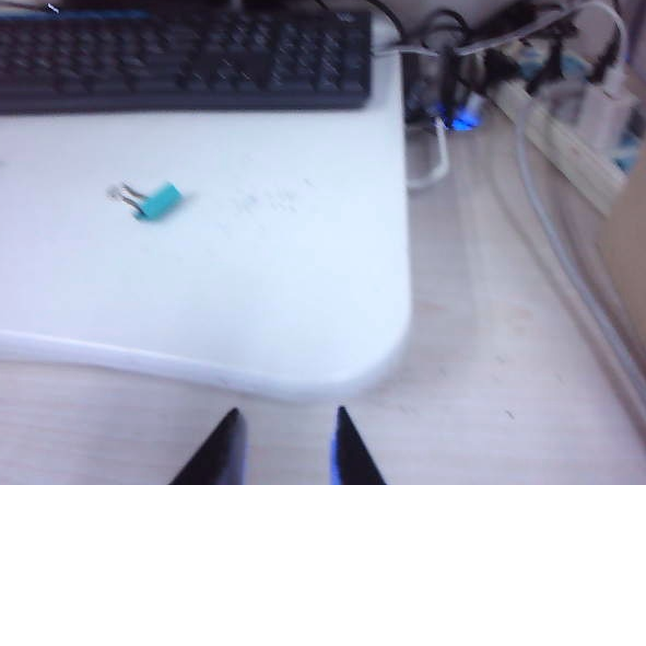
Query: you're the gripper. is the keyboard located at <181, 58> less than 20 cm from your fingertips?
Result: no
